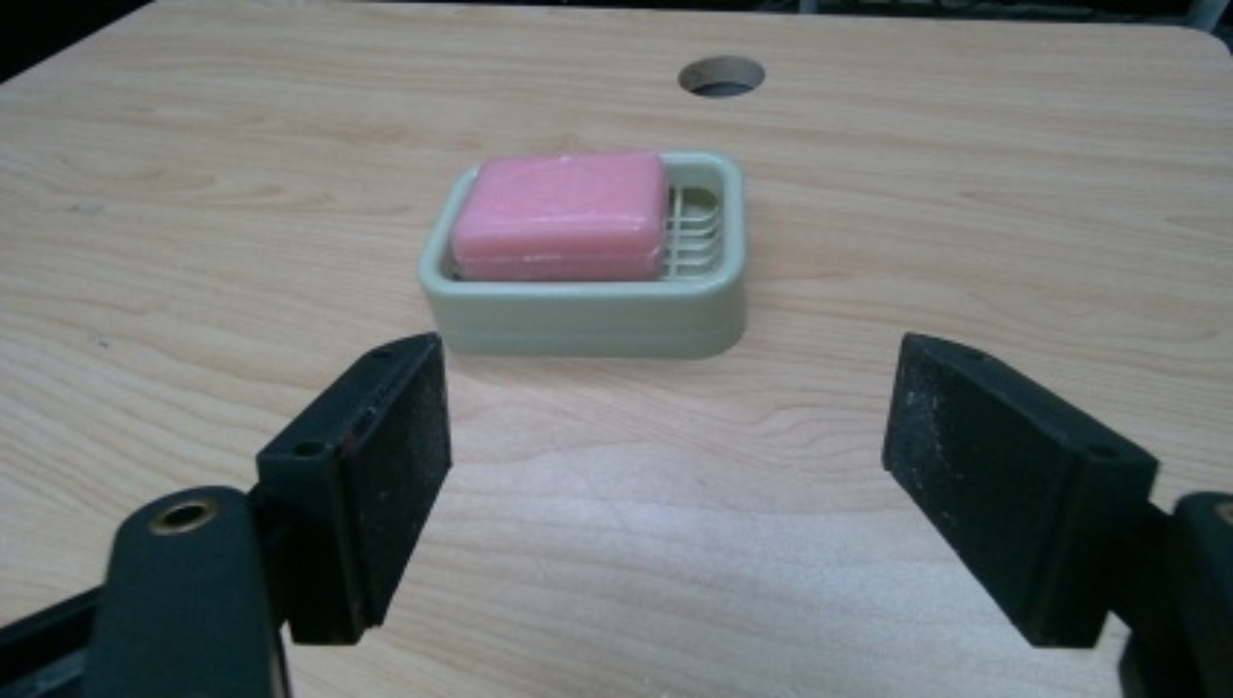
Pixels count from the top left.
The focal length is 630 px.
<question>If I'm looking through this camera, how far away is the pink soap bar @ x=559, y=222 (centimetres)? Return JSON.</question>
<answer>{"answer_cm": 22.5}</answer>
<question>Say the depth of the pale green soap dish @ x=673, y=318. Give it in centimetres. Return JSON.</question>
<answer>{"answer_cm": 21.9}</answer>
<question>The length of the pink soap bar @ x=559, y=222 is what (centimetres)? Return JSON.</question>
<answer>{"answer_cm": 7.6}</answer>
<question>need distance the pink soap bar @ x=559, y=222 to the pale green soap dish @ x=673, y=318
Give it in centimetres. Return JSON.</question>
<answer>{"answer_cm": 5.3}</answer>
